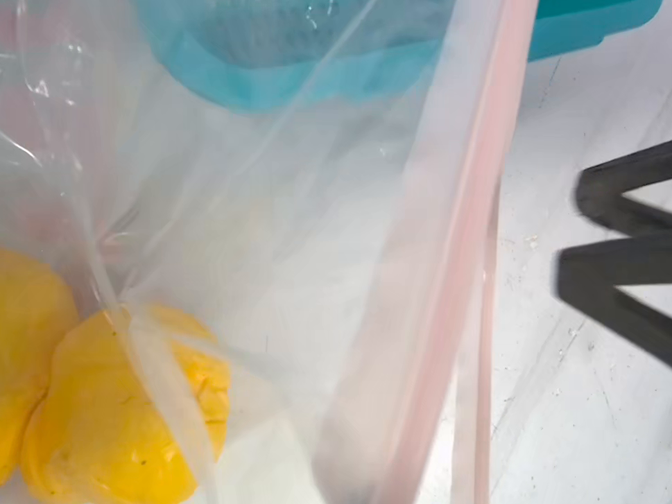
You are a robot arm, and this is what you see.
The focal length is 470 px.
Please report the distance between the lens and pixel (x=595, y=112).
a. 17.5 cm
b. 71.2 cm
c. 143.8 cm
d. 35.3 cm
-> d.
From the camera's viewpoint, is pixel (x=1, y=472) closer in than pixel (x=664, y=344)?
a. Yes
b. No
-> b.
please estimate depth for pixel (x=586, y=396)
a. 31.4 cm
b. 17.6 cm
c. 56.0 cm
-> a.
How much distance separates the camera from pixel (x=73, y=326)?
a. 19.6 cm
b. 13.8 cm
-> a.
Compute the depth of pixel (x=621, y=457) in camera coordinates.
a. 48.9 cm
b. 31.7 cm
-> b.
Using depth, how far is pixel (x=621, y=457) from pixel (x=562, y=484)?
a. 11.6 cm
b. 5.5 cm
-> b.
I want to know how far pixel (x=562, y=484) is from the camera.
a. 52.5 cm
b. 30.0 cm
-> b.
